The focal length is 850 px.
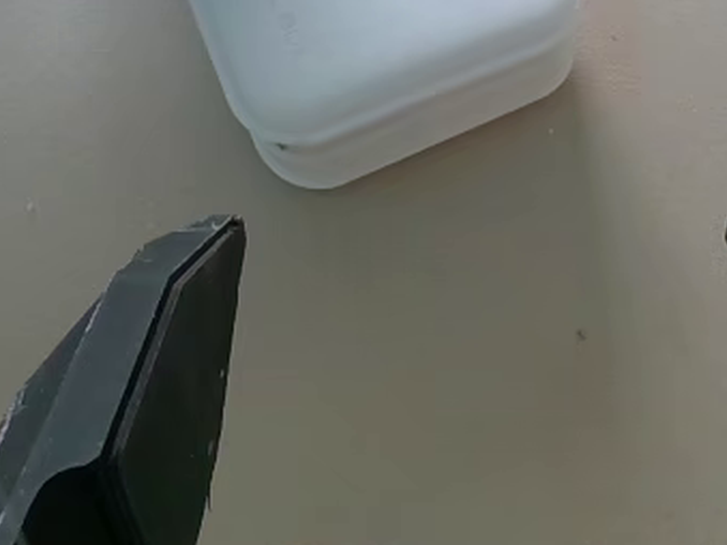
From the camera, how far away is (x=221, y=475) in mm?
196

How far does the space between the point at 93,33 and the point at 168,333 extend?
0.563 ft

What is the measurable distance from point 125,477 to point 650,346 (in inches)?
5.51

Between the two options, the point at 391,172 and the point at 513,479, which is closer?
the point at 513,479

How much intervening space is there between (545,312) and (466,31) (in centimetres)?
6.9

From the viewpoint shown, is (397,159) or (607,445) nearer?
(607,445)

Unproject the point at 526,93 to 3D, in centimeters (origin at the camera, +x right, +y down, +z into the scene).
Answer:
(4.2, -4.6, 21.0)

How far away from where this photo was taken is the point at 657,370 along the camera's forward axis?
18.9 cm

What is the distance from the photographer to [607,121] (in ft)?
0.69

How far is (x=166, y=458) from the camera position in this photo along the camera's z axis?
94 millimetres

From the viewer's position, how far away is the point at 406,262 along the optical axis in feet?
0.68

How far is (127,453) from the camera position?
0.273 ft

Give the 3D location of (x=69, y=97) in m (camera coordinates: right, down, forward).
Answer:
(-0.081, -0.048, 0.235)

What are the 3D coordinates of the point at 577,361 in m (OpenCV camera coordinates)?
(0.049, 0.020, 0.193)

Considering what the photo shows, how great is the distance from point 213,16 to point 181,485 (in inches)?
5.53

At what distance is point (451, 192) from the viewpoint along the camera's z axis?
0.690ft

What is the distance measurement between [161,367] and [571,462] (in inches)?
4.65

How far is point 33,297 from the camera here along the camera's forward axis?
217 mm

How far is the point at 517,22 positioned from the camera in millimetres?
198

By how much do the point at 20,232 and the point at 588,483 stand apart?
153 mm
